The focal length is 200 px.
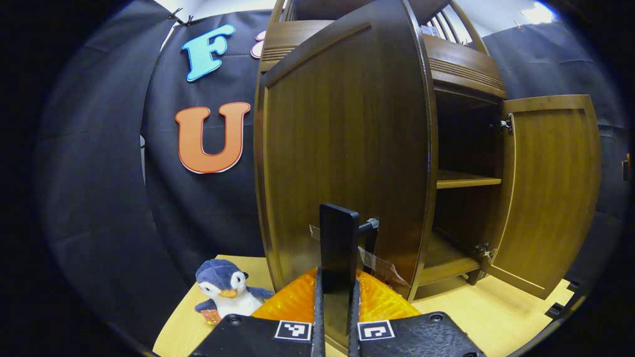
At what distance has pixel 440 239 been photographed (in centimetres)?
57.8

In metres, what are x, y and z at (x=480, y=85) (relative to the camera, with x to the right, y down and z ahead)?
(0.336, -0.230, 0.274)

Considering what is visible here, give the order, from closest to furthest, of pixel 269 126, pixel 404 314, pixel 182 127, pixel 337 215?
1. pixel 404 314
2. pixel 337 215
3. pixel 269 126
4. pixel 182 127

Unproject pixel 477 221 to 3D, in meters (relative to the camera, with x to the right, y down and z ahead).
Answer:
(0.435, 0.135, 0.413)

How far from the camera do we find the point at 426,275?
15.64 inches

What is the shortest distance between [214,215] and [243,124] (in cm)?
40.5

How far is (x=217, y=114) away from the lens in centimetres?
66.9

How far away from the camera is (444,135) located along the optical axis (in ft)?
1.855

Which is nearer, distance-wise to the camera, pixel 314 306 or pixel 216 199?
pixel 314 306

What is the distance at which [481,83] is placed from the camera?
27.3 centimetres

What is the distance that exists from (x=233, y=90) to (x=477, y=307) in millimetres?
1121

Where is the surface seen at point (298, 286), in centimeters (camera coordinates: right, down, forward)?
(-1.3, 7.5, 10.6)

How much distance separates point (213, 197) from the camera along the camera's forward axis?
69.5 cm

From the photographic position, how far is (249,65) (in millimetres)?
664

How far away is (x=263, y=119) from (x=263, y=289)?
407mm

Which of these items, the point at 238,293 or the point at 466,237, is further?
the point at 466,237

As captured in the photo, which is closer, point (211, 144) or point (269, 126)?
point (269, 126)

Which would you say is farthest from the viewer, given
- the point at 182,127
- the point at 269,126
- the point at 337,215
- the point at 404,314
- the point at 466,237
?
the point at 182,127

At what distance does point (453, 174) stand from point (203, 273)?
2.004ft

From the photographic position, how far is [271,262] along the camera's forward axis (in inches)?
13.76

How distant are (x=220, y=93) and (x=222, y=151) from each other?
10.28 inches

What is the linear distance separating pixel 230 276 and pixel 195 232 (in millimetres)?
540

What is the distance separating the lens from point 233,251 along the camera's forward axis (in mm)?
734
